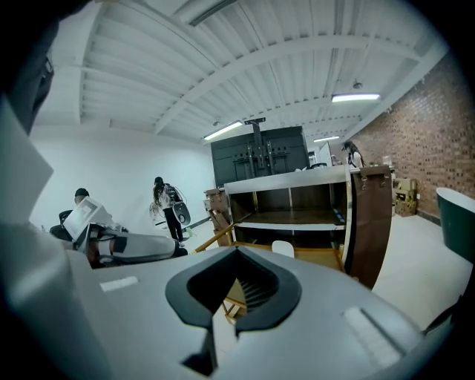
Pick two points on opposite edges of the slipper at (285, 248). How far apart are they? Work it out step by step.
Actual size ≈ 12.3 cm
Endpoints: (271, 244), (294, 251)
Size in the image = √((294 - 271)² + (251 - 244)²) = 24 px
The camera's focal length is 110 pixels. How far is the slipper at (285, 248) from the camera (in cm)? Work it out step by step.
Distance = focal length × actual size / size in the image = 110 × 12.3 / 24 = 56.4 cm
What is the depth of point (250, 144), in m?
1.241
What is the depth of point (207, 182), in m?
3.935
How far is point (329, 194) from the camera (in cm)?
77.9
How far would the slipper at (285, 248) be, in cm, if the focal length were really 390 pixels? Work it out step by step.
Distance = focal length × actual size / size in the image = 390 × 12.3 / 24 = 199.9 cm
